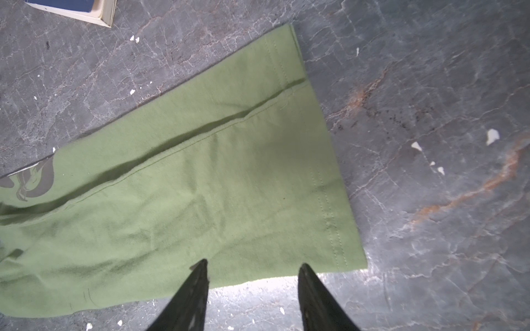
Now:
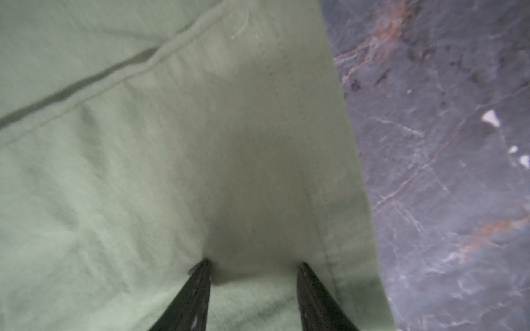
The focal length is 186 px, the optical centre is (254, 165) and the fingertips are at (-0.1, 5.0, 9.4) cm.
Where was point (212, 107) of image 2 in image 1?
[268, 137]
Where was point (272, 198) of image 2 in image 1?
[296, 183]
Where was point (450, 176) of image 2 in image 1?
[397, 177]
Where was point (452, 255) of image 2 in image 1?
[405, 226]
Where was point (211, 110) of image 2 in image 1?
[268, 138]
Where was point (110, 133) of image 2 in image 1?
[222, 146]
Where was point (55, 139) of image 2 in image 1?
[200, 147]
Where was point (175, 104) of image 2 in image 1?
[253, 134]
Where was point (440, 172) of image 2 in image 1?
[391, 174]
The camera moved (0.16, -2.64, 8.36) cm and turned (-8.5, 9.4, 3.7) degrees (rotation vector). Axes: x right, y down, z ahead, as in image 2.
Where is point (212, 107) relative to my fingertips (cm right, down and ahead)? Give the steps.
Same point in image 1: (268, 137)
Lens distortion: small, but non-square pixels can throw off triangulation
Depth ~ 8.0 cm
Right of the camera ~ -1.8 cm
Down from the camera ~ -2.3 cm
Offset = (right, down, depth) - fingertips = (-1.8, -2.3, 8.0) - (-0.1, 5.0, 9.4) = (-1.7, -7.3, -1.4) cm
Would the fingertips close on that exact spot? no
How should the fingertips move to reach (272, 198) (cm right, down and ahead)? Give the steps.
Same point in image 1: (296, 183)
Lens distortion: small
Without the rotation = (296, 183) rotated by (8.5, -9.4, -3.7) degrees = (265, 153)
Parallax in y = 153 - 198 = -45 px
Pixels from centre = 153 - 165 = -12 px
Depth = (focal length * move down - pixels from centre * move ahead) / parallax = (186 * (-2.64) - (-12) * 8.36) / (-45) = (-491.04 - (-100.32)) / (-45) = -390.72 / (-45) = 8.7 cm
Right of the camera = (x - centre x) * depth / focal length = (272 - 254) * 8.7 / 186 = 0.8 cm
Down from the camera = (y - centre y) * depth / focal length = (198 - 165) * 8.7 / 186 = 1.5 cm
Offset = (right, down, depth) - fingertips = (0.8, 1.5, 8.7) - (-0.1, 5.0, 9.4) = (0.9, -3.5, -0.7) cm
Would the fingertips close on that exact spot? no
